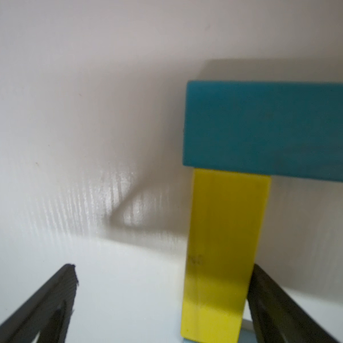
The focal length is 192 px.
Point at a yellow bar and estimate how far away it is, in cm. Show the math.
Location: (222, 252)
Edge pixels: (187, 254), (254, 261)
Size in the image = sqrt((254 - 187)**2 + (261 - 254)**2) = 67 px
Real size ~ 2.9 cm
Depth = focal length * real size / size in the image = 192 * 2.9 / 67 = 8.3 cm
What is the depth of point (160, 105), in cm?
8.5
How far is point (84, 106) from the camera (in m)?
0.09
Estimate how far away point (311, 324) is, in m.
0.07
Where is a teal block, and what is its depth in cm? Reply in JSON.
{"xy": [278, 131], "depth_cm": 6.8}
